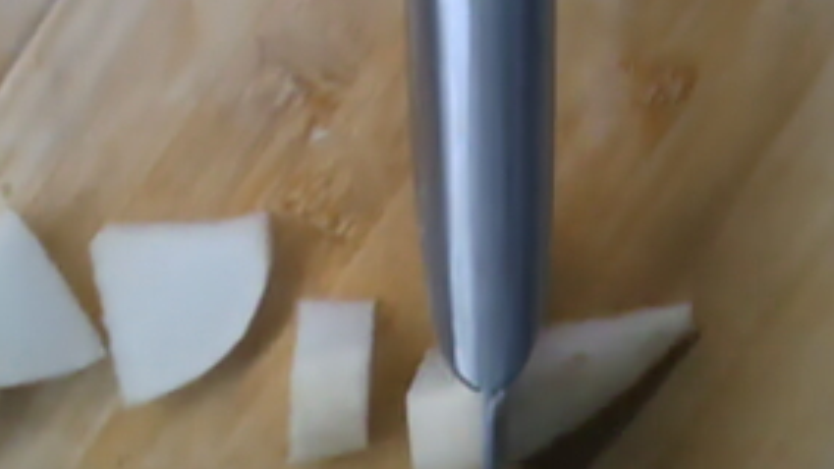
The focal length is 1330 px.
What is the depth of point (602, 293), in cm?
28.2
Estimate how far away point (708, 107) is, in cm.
27.8
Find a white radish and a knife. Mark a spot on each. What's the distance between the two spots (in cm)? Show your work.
White radish: at (178, 293), depth ≈ 26.9 cm
Knife: at (478, 22), depth ≈ 14.7 cm
Offset across the image ≈ 7.7 cm
Depth offset = 26.9 - 14.7 = 12.2 cm
Distance = √(offset across the image² + depth offset²) = √(7.7² + 12.2²) = 14.4 cm
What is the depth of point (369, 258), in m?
0.278
